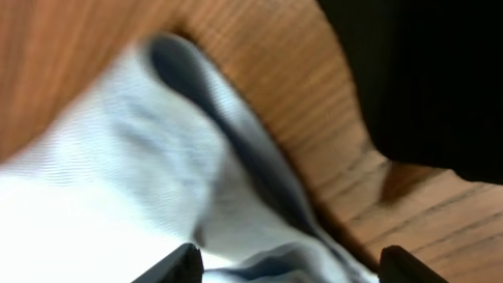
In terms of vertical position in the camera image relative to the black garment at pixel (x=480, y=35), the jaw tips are further down.
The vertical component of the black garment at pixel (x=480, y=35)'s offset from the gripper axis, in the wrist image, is 62 mm up.
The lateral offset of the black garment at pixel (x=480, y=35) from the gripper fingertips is 39 mm right.
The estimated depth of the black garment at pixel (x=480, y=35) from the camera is 68 mm.
